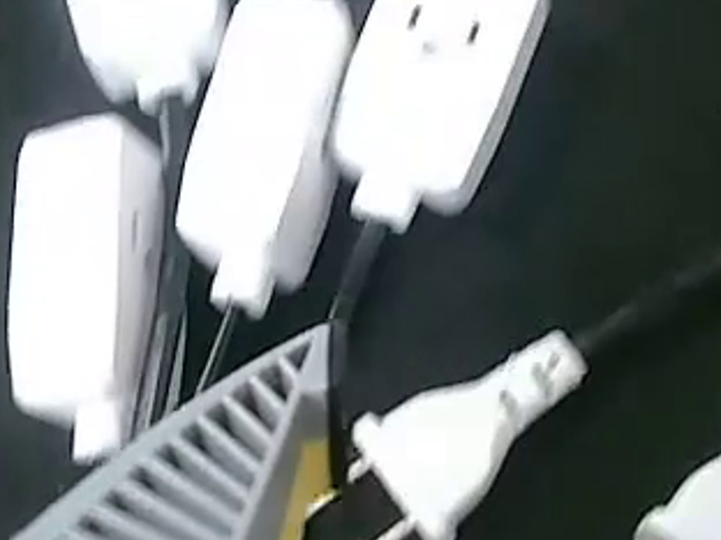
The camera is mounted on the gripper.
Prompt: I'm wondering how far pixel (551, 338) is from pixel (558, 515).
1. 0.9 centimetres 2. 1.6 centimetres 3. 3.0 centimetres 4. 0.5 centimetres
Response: 3

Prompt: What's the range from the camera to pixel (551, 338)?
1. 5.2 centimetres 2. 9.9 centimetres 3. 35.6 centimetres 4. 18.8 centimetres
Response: 4

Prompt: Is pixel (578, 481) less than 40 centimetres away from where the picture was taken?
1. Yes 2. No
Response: 1

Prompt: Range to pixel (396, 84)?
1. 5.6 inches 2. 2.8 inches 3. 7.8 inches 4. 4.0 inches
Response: 3

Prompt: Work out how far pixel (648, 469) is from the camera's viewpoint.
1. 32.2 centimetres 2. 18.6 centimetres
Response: 2

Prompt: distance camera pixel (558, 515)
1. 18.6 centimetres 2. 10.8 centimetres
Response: 1

